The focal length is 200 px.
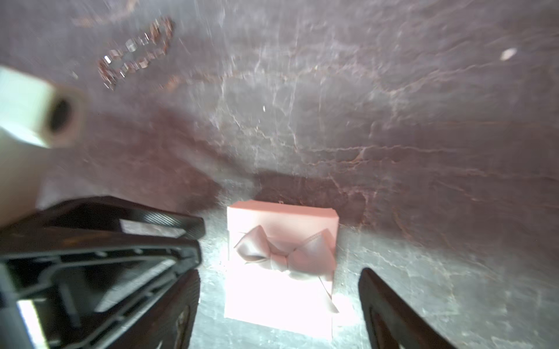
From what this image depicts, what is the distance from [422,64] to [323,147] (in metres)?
0.089

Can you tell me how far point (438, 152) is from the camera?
0.453 feet

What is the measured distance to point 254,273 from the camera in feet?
0.419

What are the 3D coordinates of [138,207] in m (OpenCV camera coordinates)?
(-0.102, 0.026, 0.146)

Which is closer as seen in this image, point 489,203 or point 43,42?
point 489,203

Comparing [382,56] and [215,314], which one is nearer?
[382,56]

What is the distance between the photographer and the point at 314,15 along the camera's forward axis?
0.165 meters

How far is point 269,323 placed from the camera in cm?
13.1

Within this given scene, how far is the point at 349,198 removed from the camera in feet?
0.504

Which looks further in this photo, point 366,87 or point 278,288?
point 366,87

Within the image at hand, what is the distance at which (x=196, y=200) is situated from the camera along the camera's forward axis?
0.633 feet

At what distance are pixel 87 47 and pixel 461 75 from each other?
390 mm

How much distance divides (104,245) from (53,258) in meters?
0.018

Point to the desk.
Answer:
(423,90)

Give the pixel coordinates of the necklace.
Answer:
(135,51)

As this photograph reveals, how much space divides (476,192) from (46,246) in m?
0.242

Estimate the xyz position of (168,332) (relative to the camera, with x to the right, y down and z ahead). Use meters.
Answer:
(-0.038, 0.054, 0.070)

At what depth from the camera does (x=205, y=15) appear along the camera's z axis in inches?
7.71

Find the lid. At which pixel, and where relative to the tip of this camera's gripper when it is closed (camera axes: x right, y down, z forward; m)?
[281, 296], offset (0.003, 0.025, 0.031)

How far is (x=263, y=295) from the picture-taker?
0.128 metres
